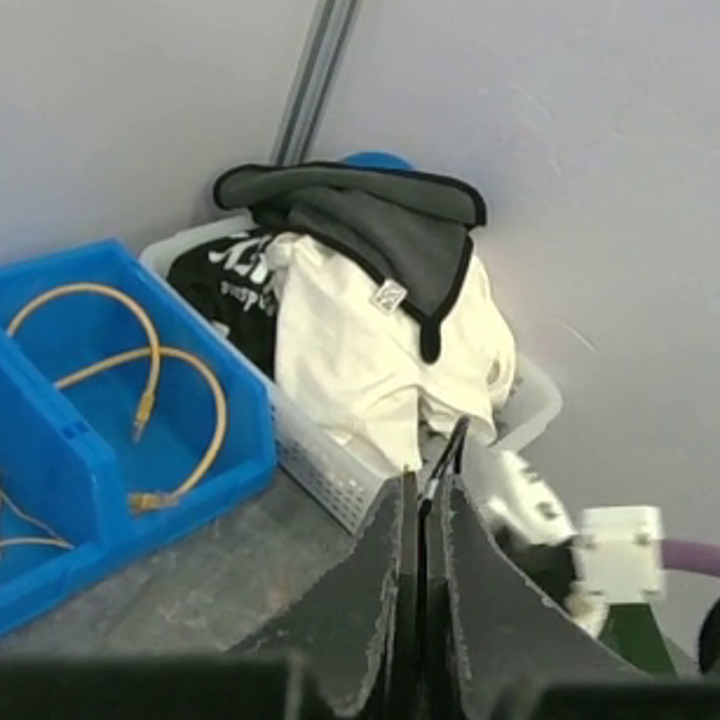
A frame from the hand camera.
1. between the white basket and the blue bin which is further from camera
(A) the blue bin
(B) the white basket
(B) the white basket
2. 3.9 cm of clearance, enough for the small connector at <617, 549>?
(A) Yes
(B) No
(A) Yes
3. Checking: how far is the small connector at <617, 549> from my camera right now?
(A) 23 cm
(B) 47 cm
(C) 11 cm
(A) 23 cm
